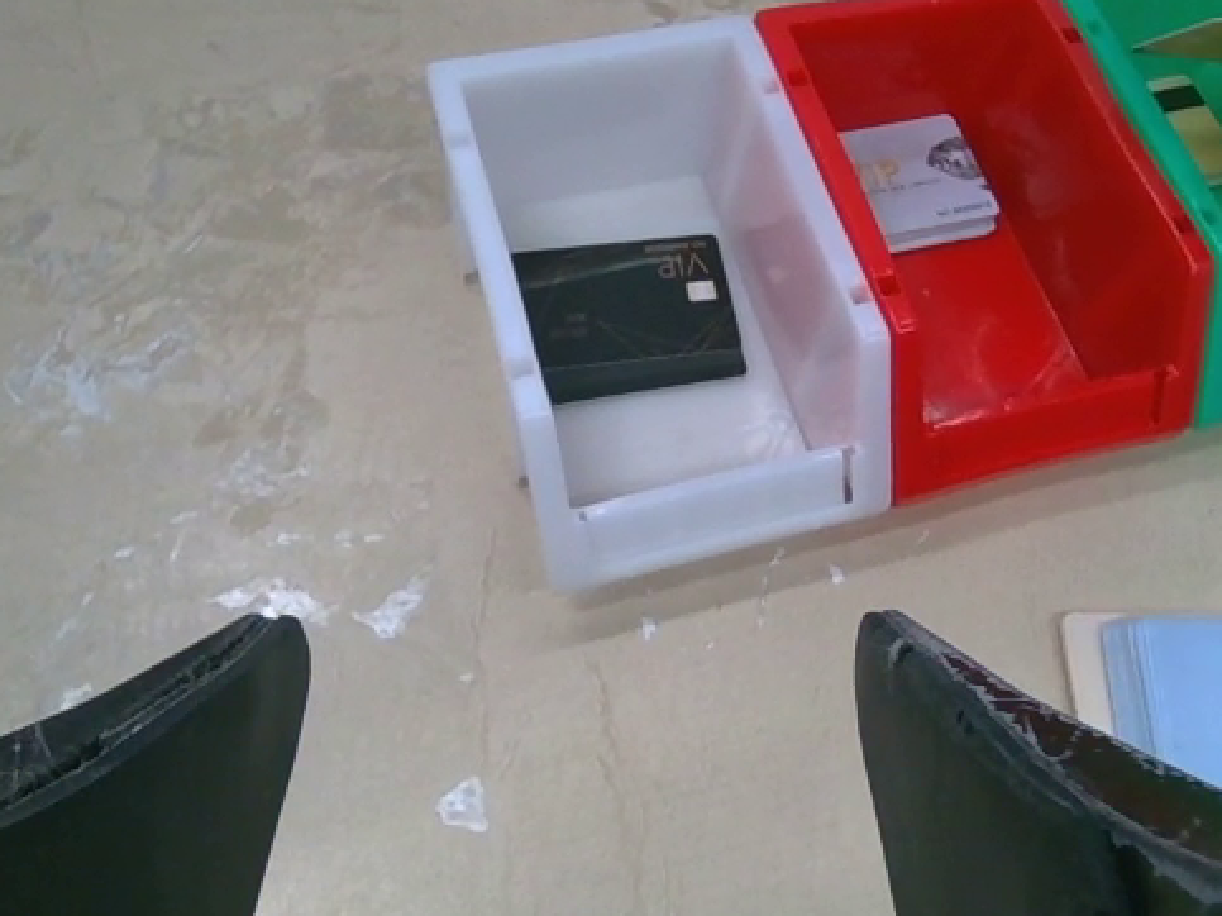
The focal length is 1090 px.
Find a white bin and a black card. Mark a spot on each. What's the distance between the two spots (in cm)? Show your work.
White bin: pixel (621, 137), depth ≈ 41.6 cm
Black card: pixel (628, 302), depth ≈ 42.5 cm
Difference in the image plane ≈ 6.2 cm
Depth difference = 42.5 - 41.6 = 0.9 cm
Distance = sqrt(difference in the image plane^2 + depth difference^2) = sqrt(6.2^2 + 0.9^2) = 6.3 cm
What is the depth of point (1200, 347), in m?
0.379
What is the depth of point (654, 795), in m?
0.356
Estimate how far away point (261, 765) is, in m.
0.129
